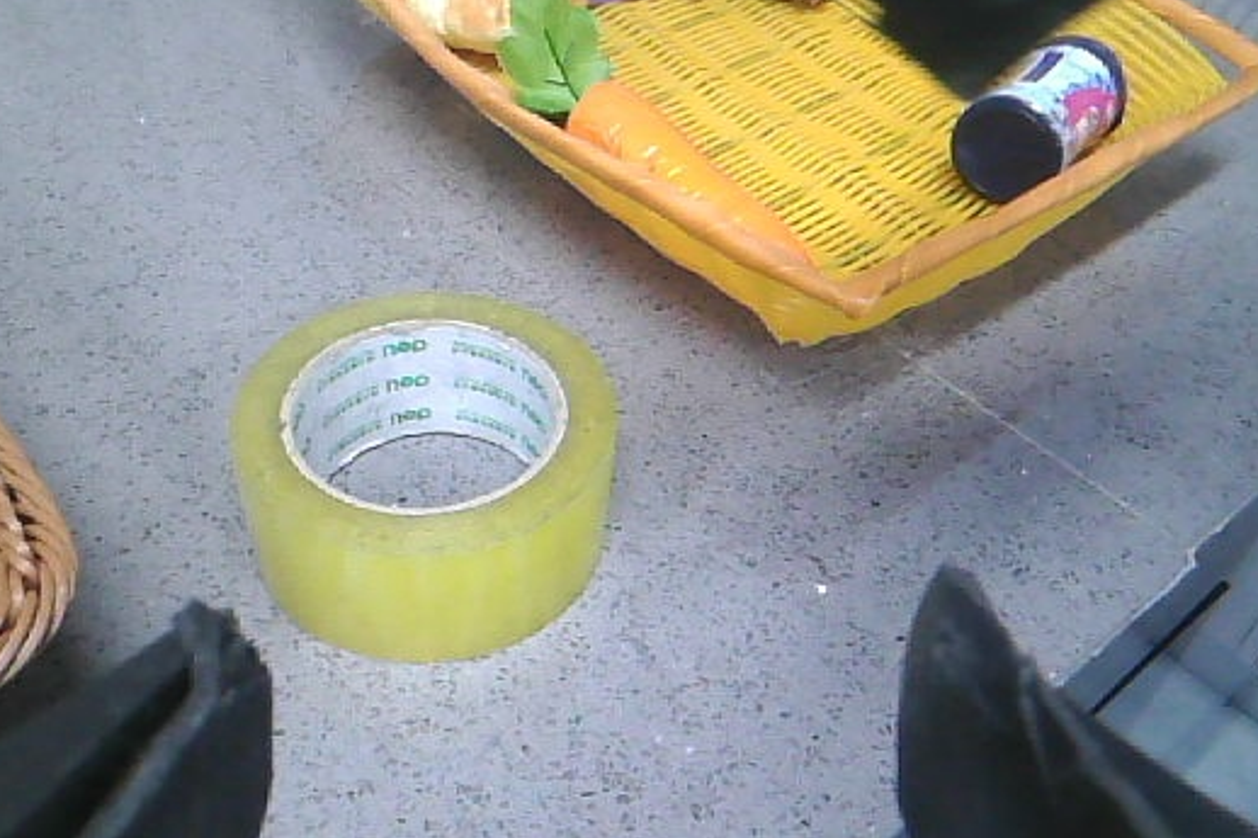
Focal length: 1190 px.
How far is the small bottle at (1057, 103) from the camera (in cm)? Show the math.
Physical size ≈ 8.5 cm
Edges: (964, 178), (1118, 56)
Apparent size = √((1118 - 964)² + (178 - 56)²) = 196 px
Depth = focal length × physical size / apparent size = 1190 × 8.5 / 196 = 51.6 cm
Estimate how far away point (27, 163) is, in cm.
50.6
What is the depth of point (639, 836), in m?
0.31
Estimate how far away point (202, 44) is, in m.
0.59
